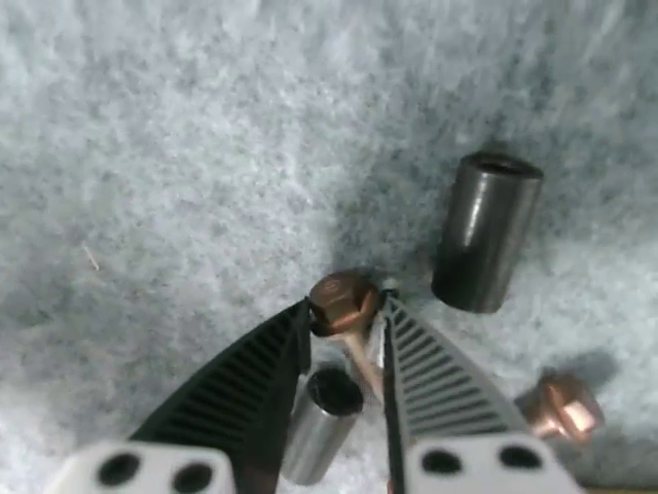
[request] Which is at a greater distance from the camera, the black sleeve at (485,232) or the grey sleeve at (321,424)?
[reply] grey sleeve
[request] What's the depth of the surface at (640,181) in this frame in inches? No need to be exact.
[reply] 4
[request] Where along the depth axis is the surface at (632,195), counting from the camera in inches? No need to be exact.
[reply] 4
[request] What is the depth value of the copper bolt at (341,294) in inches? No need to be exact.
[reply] 5
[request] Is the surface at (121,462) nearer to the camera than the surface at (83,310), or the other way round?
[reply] surface at (121,462)
